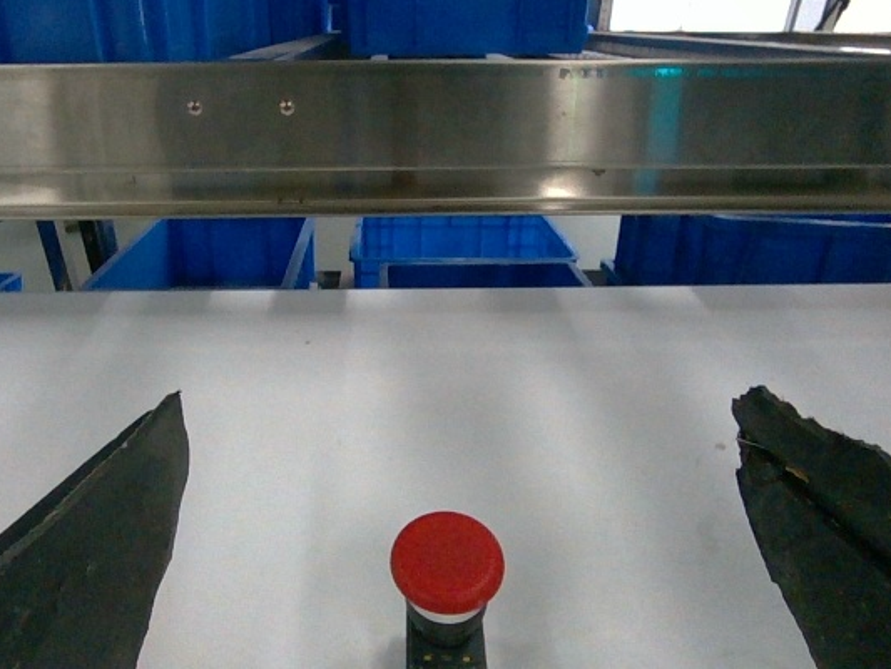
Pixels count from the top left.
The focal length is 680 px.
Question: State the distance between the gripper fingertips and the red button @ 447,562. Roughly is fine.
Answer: 15 centimetres

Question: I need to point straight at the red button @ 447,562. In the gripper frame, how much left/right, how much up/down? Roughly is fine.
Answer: 1 centimetre to the right, 13 centimetres down

